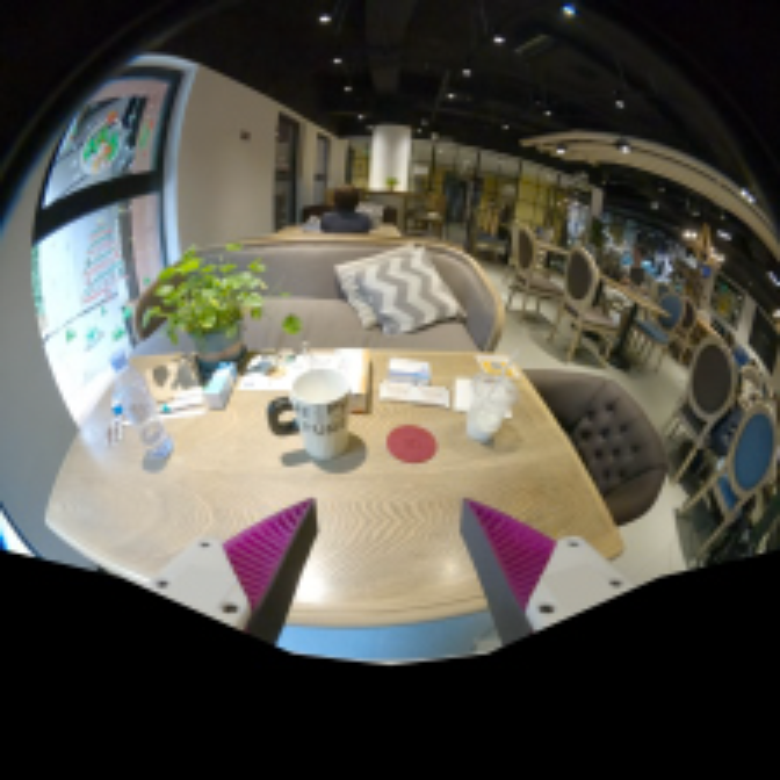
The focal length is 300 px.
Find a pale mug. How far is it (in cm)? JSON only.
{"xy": [318, 416], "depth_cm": 42.4}
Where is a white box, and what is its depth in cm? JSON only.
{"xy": [409, 377], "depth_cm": 68.6}
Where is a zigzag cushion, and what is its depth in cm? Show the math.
Pixel: (395, 287)
Edges: (352, 306), (442, 278)
Size in pixels = √((442 - 352)² + (306 - 278)²) = 94 px
True size ≈ 45.9 cm
Depth = focal length × true size / size in pixels = 300 × 45.9 / 94 = 146.5 cm
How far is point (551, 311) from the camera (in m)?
3.43
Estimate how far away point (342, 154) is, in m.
4.83
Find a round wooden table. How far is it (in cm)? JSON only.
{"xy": [210, 506], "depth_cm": 38.6}
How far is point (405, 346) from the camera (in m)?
1.27
